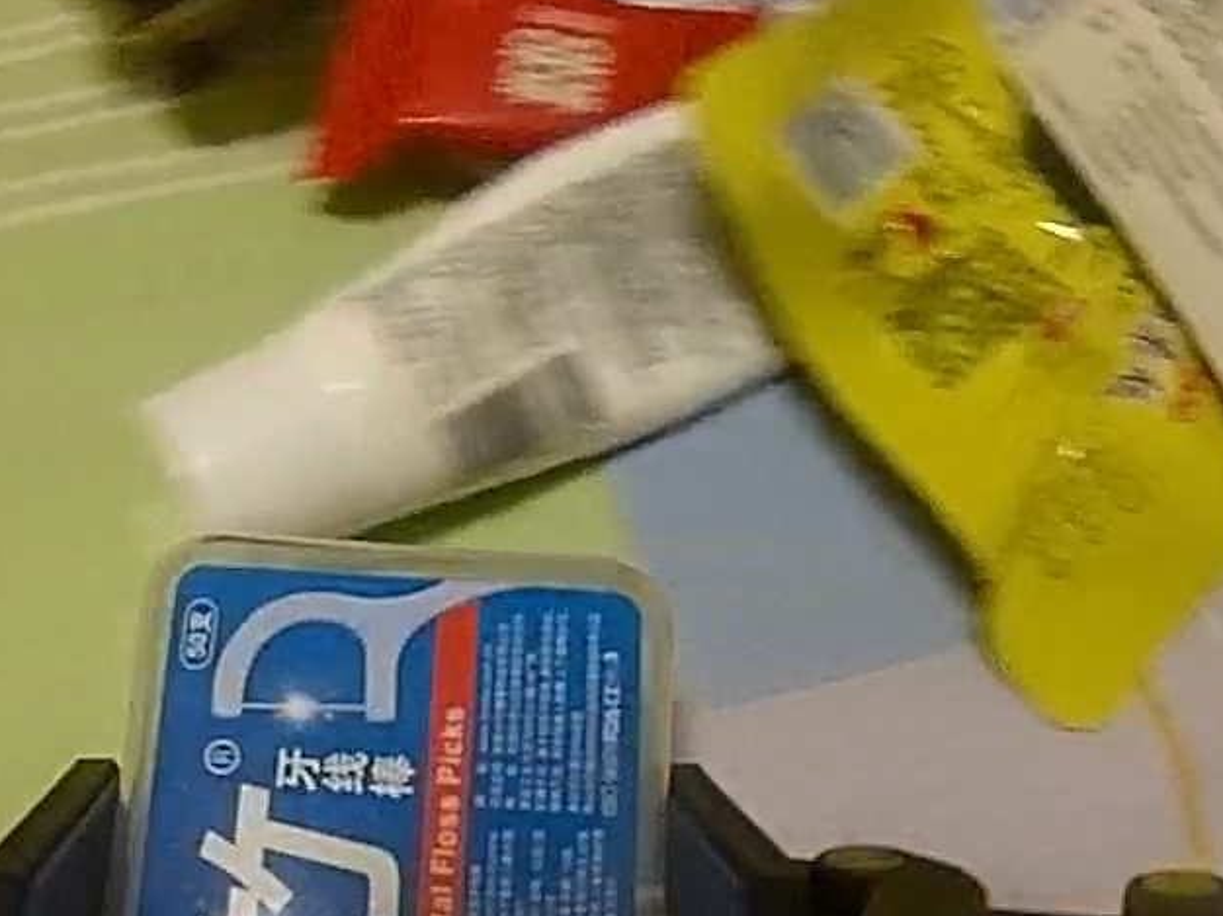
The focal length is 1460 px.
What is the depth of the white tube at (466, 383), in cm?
19.5
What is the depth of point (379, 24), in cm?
22.2
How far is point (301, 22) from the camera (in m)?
0.236
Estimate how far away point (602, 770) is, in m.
0.137
